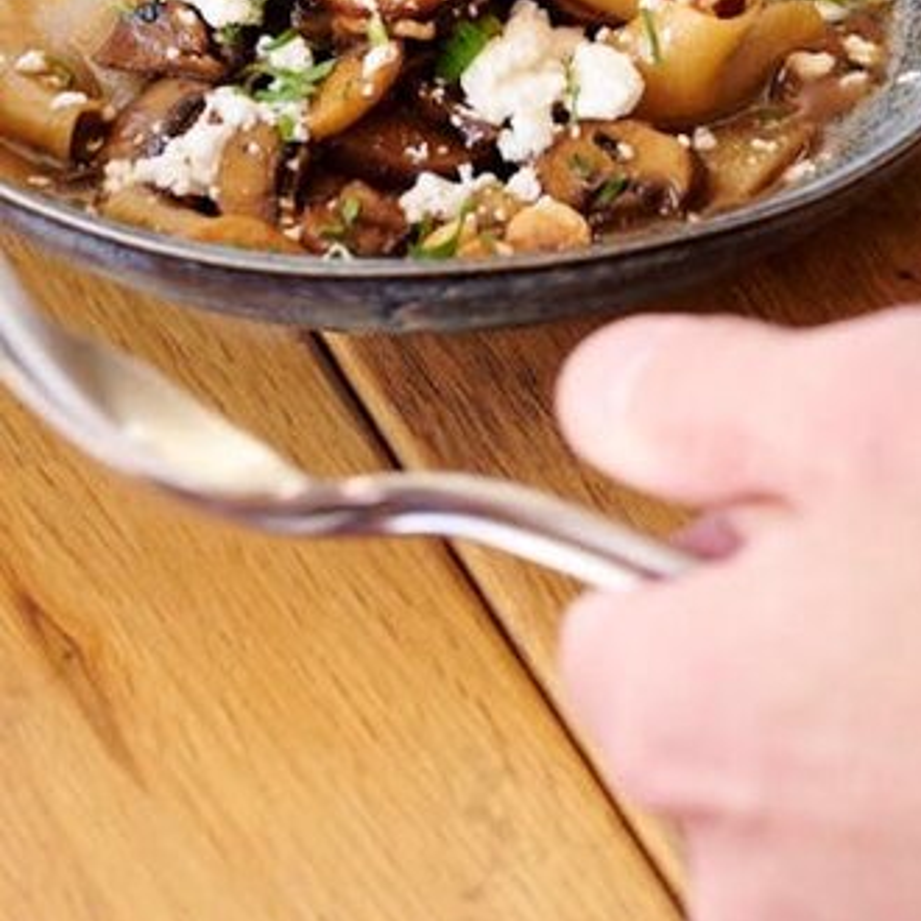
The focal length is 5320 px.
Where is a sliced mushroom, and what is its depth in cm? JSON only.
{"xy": [620, 171], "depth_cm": 104.6}
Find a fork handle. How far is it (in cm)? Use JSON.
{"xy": [481, 526], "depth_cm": 91.0}
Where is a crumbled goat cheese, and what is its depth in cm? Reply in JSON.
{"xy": [545, 82], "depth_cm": 105.6}
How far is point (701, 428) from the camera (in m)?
0.894
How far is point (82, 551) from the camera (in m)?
1.017
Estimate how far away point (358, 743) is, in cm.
97.4
